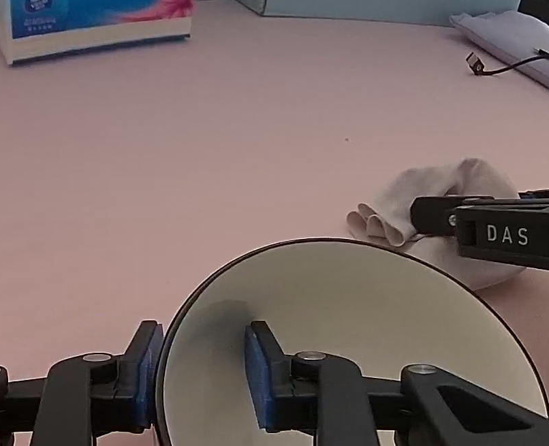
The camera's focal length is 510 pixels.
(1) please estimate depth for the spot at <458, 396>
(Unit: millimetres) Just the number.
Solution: 89
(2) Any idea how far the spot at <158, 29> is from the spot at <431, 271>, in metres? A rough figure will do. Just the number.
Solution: 0.31
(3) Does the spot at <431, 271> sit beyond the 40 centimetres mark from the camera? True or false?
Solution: false
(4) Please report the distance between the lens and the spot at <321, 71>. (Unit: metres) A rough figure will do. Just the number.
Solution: 0.41
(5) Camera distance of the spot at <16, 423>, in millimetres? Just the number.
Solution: 85
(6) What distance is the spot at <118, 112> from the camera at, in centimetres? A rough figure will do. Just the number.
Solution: 30
